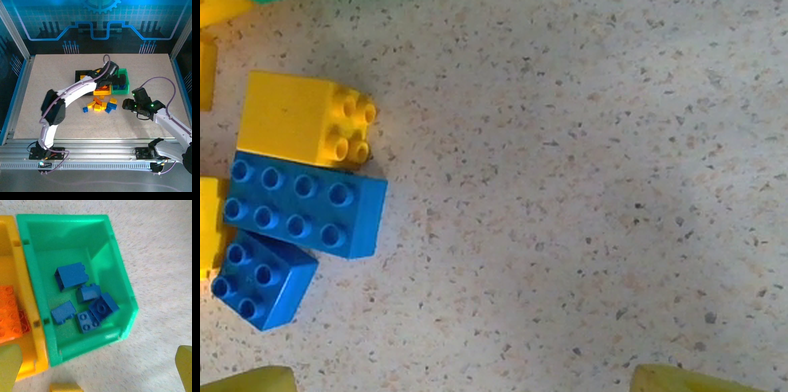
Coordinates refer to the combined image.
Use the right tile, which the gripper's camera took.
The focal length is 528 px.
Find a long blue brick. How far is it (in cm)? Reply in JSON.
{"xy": [305, 206], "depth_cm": 20.6}
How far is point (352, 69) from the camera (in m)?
0.224
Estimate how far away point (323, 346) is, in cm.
22.6
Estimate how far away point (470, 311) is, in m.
0.204
